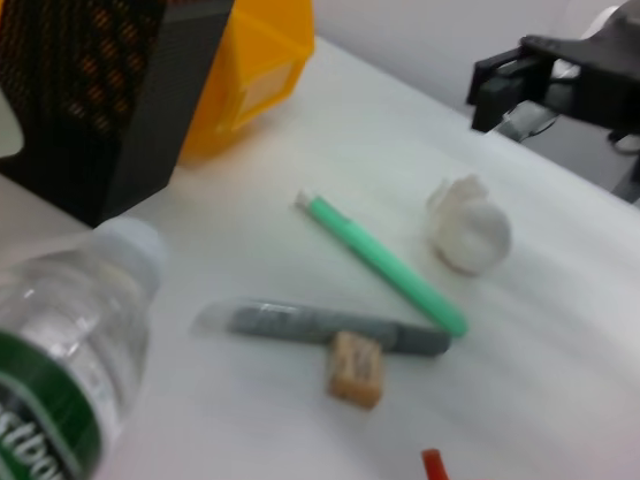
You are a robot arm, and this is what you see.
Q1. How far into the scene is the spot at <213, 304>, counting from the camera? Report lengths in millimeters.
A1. Around 316 millimeters.

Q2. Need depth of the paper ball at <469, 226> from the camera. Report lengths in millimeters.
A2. Around 435 millimeters.

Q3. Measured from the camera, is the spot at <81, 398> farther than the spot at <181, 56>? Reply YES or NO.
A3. NO.

